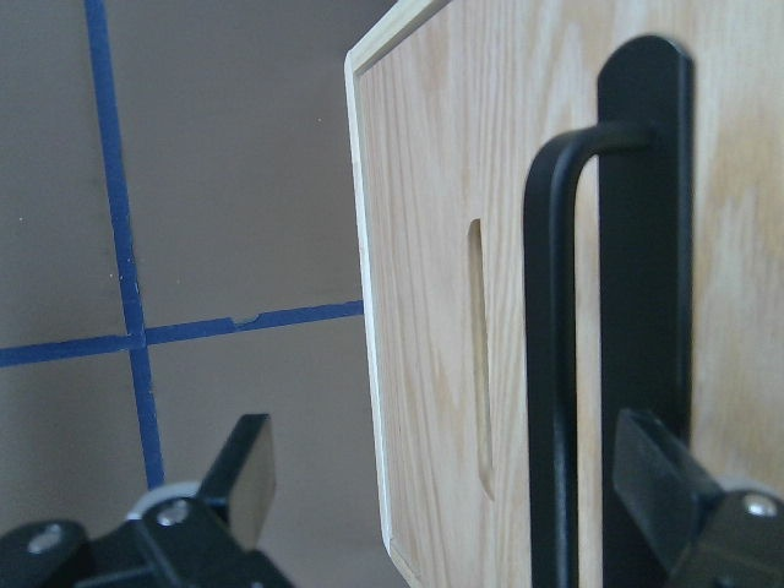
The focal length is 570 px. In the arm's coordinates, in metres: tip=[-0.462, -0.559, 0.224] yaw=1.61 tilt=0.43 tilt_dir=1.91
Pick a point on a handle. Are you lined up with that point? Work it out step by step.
Handle: at (641, 137)
Spot straight below the gripper: (287, 329)
Offset right in the picture ≈ 0.047 m
Offset up in the picture ≈ 0.078 m
Picture right, in the arm's axes = (cos(yaw), sin(yaw)) = (cos(1.61), sin(1.61)) = (-0.039, 0.999)
Picture up, in the arm's axes = (-sin(yaw), cos(yaw)) = (-0.999, -0.039)
Move = offset right × picture right + offset up × picture up = 0.047 × (-0.039, 0.999) + 0.078 × (-0.999, -0.039) = (-0.080, 0.044) m
New position = tip + move = (-0.462, -0.559) + (-0.080, 0.044) = (-0.542, -0.515) m
Distance to move = √((-0.080)² + 0.044²) = 0.091 m
Lined up (within 0.02 m)? 0.091 ≥ 0.02, so no
